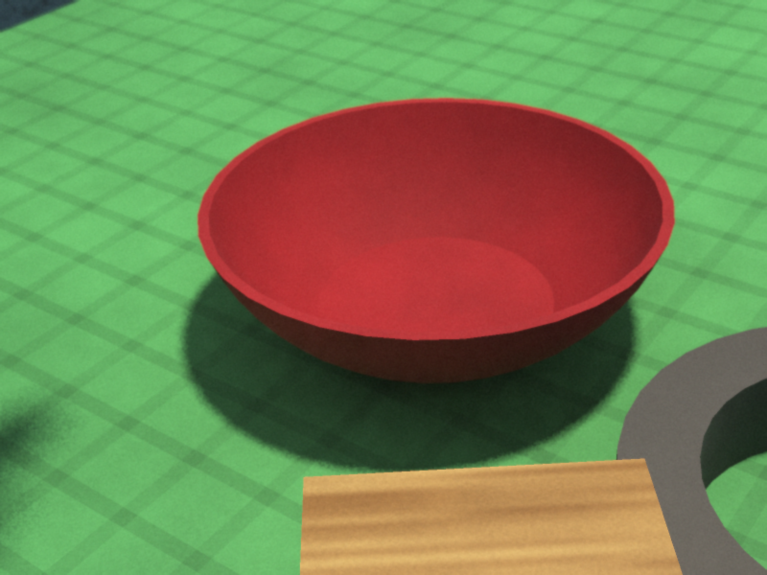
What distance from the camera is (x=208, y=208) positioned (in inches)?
11.77

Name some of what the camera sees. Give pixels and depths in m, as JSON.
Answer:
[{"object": "bowl", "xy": [436, 235], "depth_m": 0.345}]

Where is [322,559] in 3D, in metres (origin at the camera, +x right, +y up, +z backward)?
(-0.010, -0.043, -0.177)

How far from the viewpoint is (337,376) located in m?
0.297

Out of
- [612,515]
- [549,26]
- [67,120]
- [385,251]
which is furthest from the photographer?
[549,26]

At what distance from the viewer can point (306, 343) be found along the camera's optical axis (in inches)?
10.43

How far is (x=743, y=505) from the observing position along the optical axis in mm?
252

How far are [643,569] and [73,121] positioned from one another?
1.071ft

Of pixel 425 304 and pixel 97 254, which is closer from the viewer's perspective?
pixel 425 304

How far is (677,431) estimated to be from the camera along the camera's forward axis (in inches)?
9.37

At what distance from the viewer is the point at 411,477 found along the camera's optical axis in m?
0.192

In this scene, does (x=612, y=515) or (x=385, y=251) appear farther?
(x=385, y=251)

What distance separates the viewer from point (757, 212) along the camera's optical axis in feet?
1.170

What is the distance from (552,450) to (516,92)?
20.6 cm

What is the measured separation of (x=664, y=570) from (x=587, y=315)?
0.092m

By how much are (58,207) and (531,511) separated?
0.246 metres

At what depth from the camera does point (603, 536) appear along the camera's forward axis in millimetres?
179

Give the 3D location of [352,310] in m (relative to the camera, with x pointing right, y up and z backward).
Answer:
(-0.009, -0.007, -0.314)
